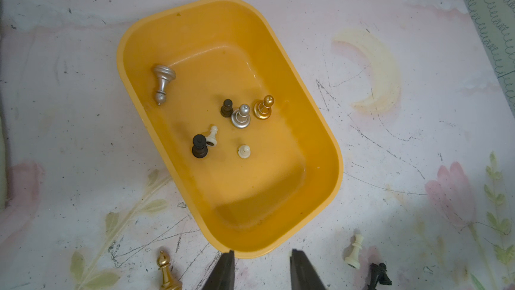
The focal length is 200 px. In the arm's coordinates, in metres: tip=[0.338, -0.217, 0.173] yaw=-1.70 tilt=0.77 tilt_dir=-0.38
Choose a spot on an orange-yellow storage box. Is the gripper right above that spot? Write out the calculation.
Orange-yellow storage box: pixel (259, 186)
Spot straight below the gripper: (234, 232)
Error right in the image ≈ 0.032 m
Error up in the image ≈ 0.050 m
Image right, in the arm's axes = (cos(yaw), sin(yaw)) = (cos(-1.70), sin(-1.70)) = (-0.129, -0.992)
Image up, in the arm's axes = (-sin(yaw), cos(yaw)) = (0.992, -0.129)
Move = error right × image right + error up × image up = 0.032 × (-0.129, -0.992) + 0.050 × (0.992, -0.129) = (0.045, -0.038) m
Target = tip + move = (0.338, -0.217) + (0.045, -0.038) = (0.383, -0.255) m
Distance to move = √(0.045² + (-0.038)²) = 0.059 m
Lined up (within 0.02 m)? 0.059 ≥ 0.02, so no
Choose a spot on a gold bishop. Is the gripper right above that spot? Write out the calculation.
Gold bishop: pixel (167, 278)
Spot straight below the gripper: (234, 232)
Error right in the image ≈ -0.065 m
Error up in the image ≈ -0.040 m
Image right, in the arm's axes = (cos(yaw), sin(yaw)) = (cos(-1.70), sin(-1.70)) = (-0.129, -0.992)
Image up, in the arm's axes = (-sin(yaw), cos(yaw)) = (0.992, -0.129)
Move = error right × image right + error up × image up = -0.065 × (-0.129, -0.992) + (-0.040) × (0.992, -0.129) = (-0.031, 0.070) m
Target = tip + move = (0.338, -0.217) + (-0.031, 0.070) = (0.307, -0.147) m
Distance to move = √((-0.031)² + 0.070²) = 0.077 m
Lined up (within 0.02 m)? 0.077 ≥ 0.02, so no
